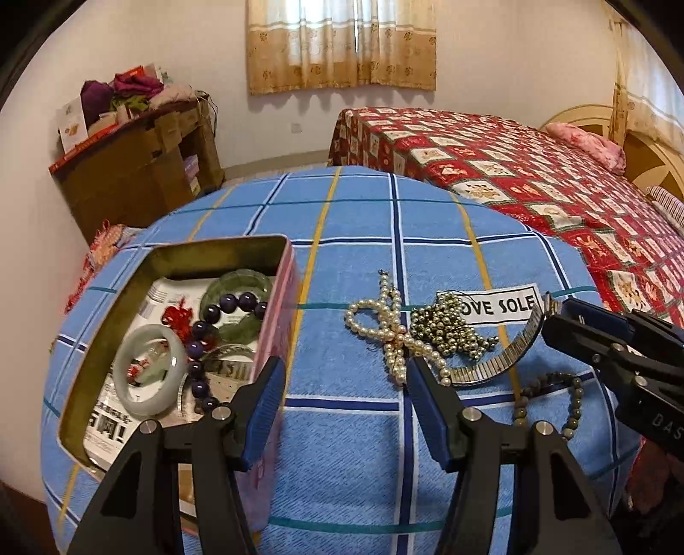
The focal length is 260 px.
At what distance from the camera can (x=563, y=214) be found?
304mm

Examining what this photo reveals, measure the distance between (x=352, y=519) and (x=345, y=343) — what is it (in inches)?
4.53

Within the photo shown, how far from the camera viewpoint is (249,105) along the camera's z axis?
60.17 inches

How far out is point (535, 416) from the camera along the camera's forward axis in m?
0.12

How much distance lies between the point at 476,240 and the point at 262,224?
0.23 metres

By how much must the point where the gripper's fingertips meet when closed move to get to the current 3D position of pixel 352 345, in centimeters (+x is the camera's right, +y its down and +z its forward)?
(0.6, 0.0, 4.7)

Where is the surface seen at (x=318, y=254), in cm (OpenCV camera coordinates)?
(-2.5, -3.7, 24.0)

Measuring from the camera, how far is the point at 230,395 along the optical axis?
151 millimetres

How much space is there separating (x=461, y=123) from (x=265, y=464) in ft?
4.07

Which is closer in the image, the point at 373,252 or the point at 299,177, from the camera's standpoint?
the point at 373,252

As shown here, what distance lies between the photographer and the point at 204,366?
0.16 m

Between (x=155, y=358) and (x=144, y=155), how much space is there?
41.07 inches

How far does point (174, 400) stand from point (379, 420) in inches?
5.29

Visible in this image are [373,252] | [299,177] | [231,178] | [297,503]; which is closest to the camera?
[297,503]

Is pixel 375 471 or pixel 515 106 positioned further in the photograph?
pixel 515 106

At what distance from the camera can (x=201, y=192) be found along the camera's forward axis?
1.56 m

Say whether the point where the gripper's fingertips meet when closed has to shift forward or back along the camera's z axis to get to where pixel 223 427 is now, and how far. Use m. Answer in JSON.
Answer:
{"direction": "back", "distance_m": 0.064}

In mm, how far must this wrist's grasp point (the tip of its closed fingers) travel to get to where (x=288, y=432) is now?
57

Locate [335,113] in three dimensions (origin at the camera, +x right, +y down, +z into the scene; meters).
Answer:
(-0.075, -1.450, 1.752)

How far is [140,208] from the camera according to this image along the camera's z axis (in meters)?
0.84

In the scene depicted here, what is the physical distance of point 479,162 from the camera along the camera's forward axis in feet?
1.48

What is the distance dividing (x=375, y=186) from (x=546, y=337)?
27.3 cm

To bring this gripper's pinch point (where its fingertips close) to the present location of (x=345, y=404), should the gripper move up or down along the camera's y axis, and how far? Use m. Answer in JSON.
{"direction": "down", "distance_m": 0.031}

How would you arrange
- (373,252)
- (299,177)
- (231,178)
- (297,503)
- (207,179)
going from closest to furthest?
(297,503), (373,252), (299,177), (207,179), (231,178)

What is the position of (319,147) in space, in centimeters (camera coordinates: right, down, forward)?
(-21.4, -123.2, 195.7)

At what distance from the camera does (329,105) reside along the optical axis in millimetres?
1686

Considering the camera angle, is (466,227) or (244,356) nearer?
(244,356)
